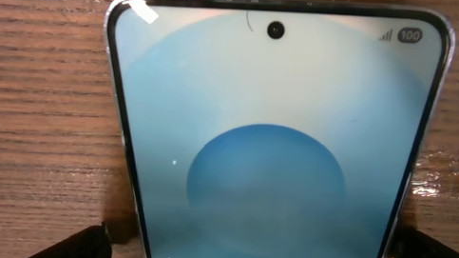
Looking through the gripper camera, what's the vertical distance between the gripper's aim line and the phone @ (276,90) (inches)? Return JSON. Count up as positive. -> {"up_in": 2.0}
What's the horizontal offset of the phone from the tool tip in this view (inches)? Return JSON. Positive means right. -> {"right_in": 0.2}
